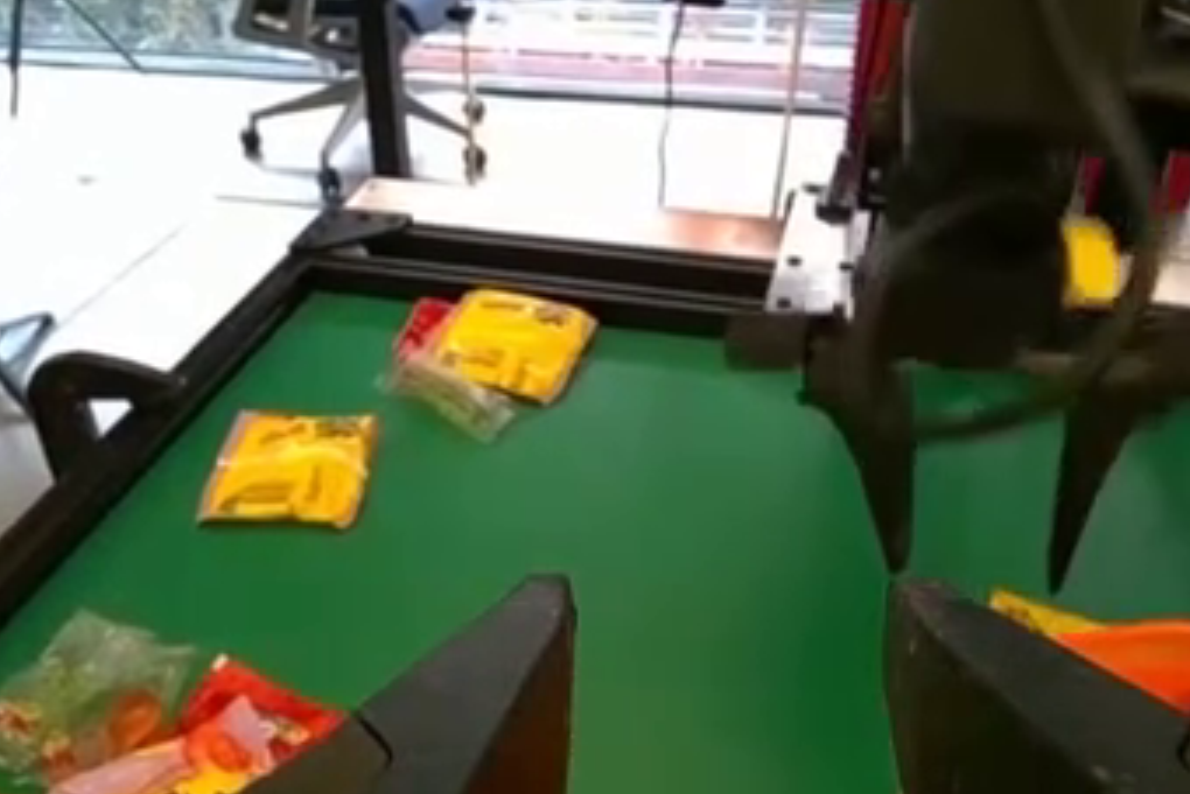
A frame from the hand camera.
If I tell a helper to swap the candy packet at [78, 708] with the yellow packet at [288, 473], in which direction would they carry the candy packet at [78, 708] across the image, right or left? right
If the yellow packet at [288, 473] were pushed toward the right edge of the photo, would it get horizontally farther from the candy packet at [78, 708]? yes
